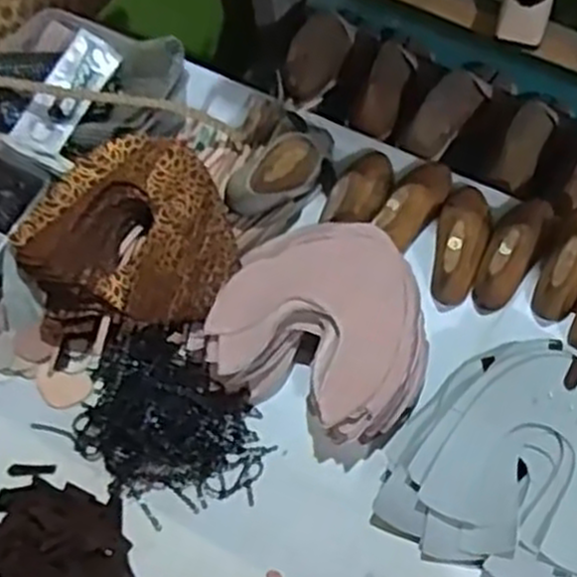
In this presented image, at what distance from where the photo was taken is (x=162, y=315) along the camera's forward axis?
0.72m

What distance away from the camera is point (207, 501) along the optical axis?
67.2cm

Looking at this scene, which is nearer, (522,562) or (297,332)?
(522,562)

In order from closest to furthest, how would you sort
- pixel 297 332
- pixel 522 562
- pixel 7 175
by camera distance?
pixel 522 562, pixel 297 332, pixel 7 175

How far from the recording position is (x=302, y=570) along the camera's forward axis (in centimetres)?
62.9

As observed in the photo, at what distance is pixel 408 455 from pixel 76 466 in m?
0.29

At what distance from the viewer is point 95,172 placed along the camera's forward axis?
0.78 metres

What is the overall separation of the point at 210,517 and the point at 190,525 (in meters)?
0.02

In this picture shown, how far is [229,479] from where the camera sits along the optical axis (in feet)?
2.23

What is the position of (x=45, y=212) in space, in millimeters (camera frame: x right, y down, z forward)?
(-221, -65, 772)

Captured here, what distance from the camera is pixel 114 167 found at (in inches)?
30.79

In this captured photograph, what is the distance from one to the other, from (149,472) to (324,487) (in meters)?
0.15

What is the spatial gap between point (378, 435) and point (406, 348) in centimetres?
8.1

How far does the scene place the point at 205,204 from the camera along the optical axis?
0.75 m

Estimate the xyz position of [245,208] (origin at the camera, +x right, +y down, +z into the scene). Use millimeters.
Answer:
(-39, -74, 801)

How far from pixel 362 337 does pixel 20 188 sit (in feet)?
1.22

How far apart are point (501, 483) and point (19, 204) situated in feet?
1.71

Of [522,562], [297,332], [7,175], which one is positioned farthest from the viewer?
[7,175]

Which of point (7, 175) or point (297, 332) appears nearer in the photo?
point (297, 332)

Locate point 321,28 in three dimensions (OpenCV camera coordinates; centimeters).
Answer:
(4.7, -32.4, 107.1)

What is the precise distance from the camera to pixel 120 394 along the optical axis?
70.7 cm

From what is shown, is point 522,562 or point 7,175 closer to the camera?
point 522,562

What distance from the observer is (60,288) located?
2.500 feet
